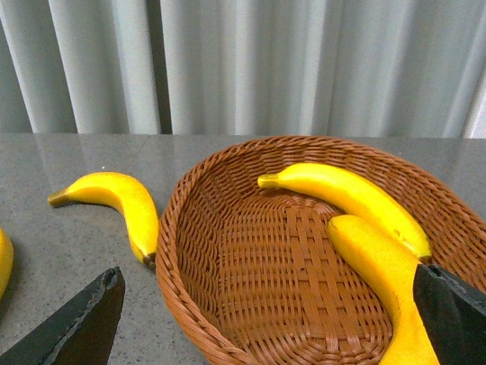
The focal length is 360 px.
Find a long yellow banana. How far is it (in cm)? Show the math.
Pixel: (337, 186)
Opposite edges: (283, 169), (424, 232)
Size in the image = √((424 - 283)² + (232 - 169)²) = 154 px
True size ≈ 16.1 cm
Depth = focal length · true size / size in the image = 360 · 16.1 / 154 = 37.6 cm
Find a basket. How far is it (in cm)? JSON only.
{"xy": [257, 287], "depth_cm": 30.0}
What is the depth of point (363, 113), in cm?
65.0
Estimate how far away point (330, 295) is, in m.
0.29
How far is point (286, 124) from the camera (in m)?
0.67
